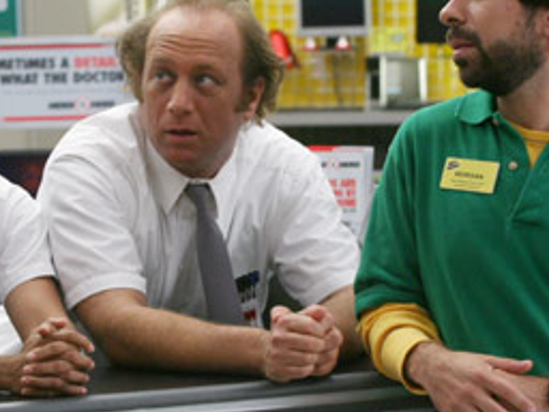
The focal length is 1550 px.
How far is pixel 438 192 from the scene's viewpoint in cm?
211

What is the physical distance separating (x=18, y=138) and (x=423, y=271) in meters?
7.08

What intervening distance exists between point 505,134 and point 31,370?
0.72 m

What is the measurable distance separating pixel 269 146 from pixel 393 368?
31.0 inches

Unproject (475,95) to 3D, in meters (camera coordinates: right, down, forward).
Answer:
(0.27, -0.15, 2.16)

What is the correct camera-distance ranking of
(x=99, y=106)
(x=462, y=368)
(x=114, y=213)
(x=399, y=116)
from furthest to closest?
(x=399, y=116) → (x=99, y=106) → (x=114, y=213) → (x=462, y=368)

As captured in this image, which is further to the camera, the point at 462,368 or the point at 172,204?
the point at 172,204

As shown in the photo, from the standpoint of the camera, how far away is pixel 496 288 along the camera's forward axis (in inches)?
80.6

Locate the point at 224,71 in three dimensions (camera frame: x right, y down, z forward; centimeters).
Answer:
(-9, -23, 264)

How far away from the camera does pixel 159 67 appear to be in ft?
8.72

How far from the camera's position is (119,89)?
5258 mm

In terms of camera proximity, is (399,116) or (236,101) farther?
(399,116)

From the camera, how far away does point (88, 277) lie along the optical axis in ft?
8.22

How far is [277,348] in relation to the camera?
89.2 inches

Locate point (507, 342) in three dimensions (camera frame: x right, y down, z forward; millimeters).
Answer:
(300, 176, 2054)

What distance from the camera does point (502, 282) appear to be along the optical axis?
2039 millimetres

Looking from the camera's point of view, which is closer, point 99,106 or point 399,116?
point 99,106

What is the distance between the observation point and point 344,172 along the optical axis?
3.52 meters

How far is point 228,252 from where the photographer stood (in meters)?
2.69

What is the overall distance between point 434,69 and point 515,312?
8086 millimetres

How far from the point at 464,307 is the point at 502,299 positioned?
6cm

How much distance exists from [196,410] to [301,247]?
0.59 m

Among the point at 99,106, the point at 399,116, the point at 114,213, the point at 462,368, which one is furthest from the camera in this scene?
the point at 399,116
